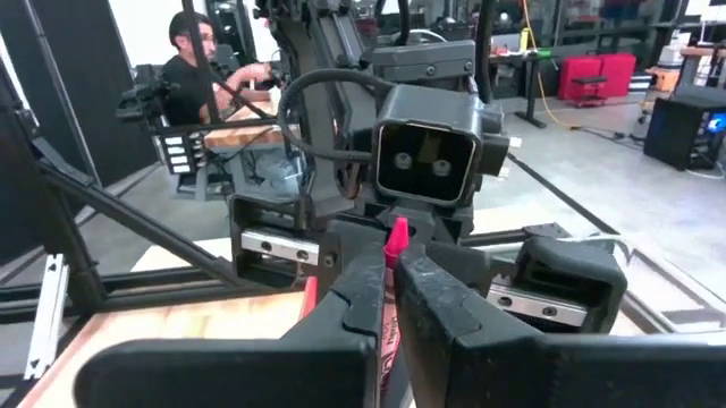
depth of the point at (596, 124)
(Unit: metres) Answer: 3.89
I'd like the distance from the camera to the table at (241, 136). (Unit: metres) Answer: 1.48
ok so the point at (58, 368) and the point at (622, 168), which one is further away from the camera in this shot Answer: point at (622, 168)
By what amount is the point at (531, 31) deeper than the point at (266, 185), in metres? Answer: 2.37
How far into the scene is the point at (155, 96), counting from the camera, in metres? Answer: 1.49
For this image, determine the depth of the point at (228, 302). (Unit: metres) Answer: 0.54
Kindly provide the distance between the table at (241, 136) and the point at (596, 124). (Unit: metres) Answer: 3.88
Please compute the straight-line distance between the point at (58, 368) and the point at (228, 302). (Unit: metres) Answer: 0.21
